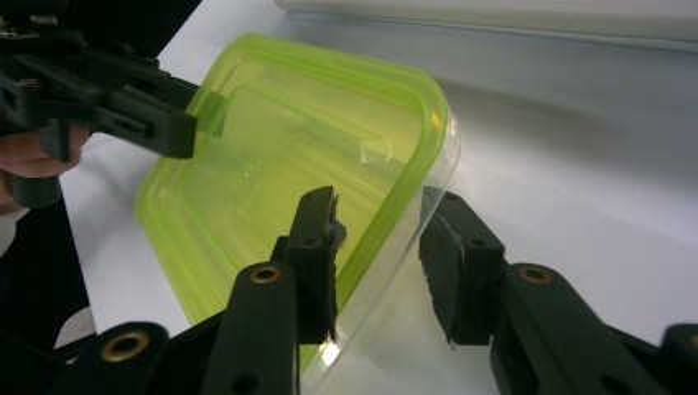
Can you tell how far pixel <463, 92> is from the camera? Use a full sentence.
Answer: Seen from the camera, pixel <463, 92> lies at a depth of 16.9 cm.
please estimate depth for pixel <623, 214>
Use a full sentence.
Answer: The range from the camera to pixel <623, 214> is 11.4 cm.
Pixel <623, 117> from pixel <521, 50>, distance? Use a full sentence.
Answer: Between pixel <623, 117> and pixel <521, 50>, the distance is 5.6 cm.
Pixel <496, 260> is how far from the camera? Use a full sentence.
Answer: The distance from the camera to pixel <496, 260> is 7.3 cm.
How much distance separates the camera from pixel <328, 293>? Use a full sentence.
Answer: The depth at pixel <328, 293> is 7.7 cm.
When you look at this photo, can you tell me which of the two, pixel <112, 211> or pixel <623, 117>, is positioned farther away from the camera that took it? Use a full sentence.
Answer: As for pixel <112, 211> and pixel <623, 117>, the farther away is pixel <112, 211>.
